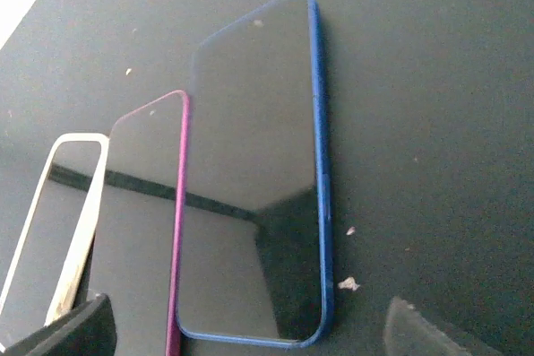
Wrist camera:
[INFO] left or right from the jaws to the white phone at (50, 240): Left.
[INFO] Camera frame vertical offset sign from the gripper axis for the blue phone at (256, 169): Up.
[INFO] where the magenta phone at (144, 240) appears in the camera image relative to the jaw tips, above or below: Above.
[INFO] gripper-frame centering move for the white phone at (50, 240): Left 0.132 m, down 0.053 m.
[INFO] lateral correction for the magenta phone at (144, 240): Left.
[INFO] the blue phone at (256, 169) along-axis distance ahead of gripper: 0.061 m.
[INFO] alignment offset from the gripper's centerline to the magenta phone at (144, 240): Left 0.053 m, down 0.023 m.
